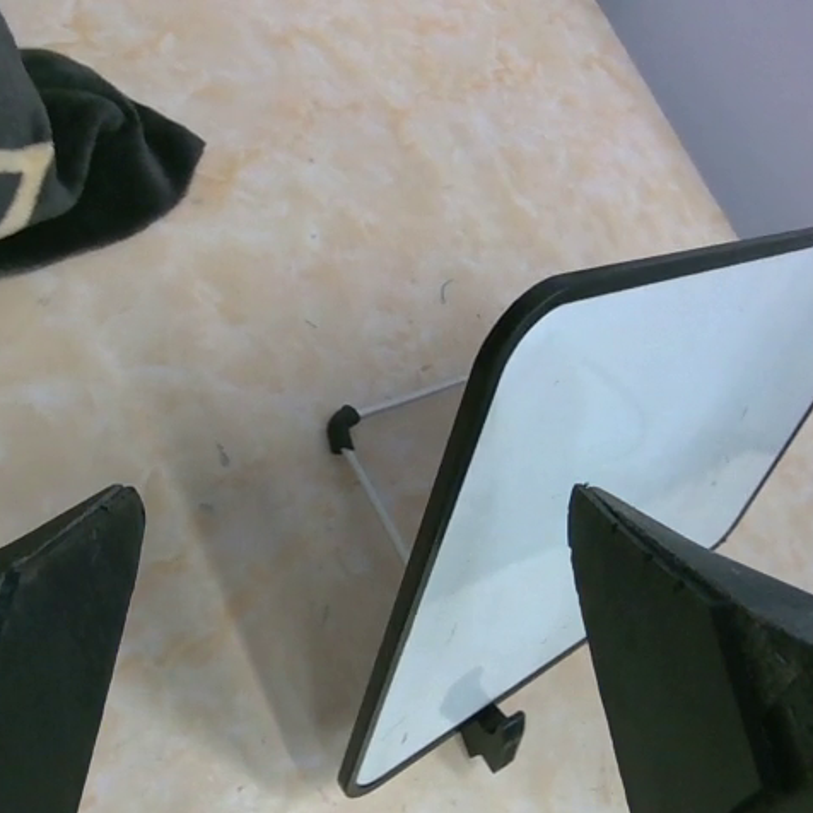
Question: How far is it, along the gripper's heading, from the fingertips to the whiteboard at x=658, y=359?
Answer: Around 7.0 cm forward.

Question: What lateral offset do the fingertips have to make up to be aligned with the whiteboard?
Answer: Approximately 9.0 cm right.

